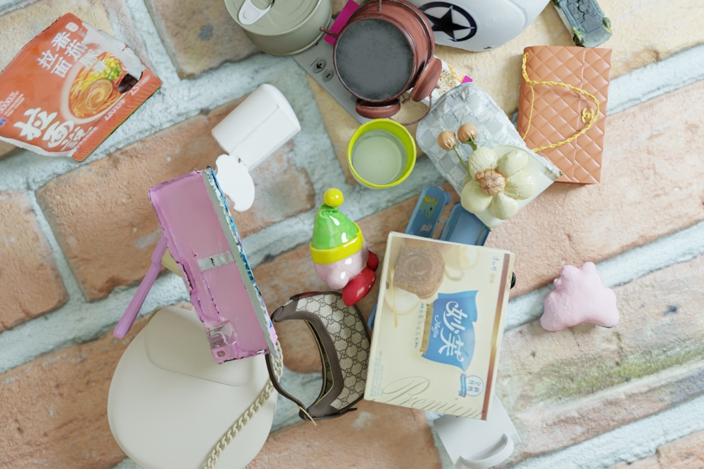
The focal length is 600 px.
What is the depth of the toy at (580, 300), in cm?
79.4
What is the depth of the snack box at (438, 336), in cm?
73.3
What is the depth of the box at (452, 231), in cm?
79.8
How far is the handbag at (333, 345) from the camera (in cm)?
76.9
